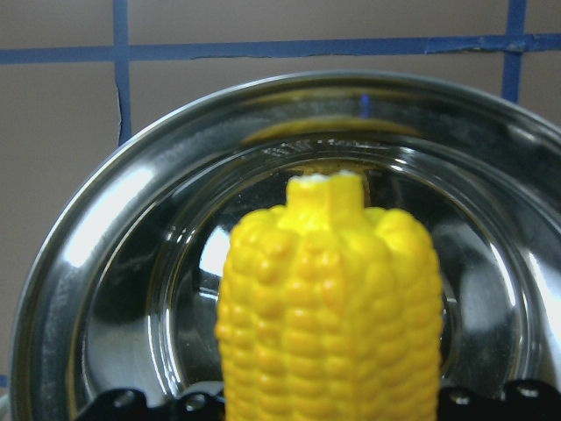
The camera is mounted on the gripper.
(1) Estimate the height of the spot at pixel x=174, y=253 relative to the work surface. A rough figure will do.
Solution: 6 cm
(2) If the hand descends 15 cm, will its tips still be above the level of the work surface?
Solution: no
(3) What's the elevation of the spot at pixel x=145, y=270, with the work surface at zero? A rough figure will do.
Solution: 8 cm
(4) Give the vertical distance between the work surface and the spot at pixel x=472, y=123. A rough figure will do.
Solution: 13 cm
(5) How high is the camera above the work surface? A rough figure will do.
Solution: 26 cm
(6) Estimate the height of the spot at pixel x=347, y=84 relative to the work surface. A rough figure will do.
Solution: 13 cm
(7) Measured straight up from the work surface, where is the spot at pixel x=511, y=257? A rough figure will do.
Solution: 7 cm
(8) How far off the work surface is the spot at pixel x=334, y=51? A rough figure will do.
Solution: 0 cm
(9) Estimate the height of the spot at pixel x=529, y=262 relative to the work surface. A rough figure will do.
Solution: 8 cm
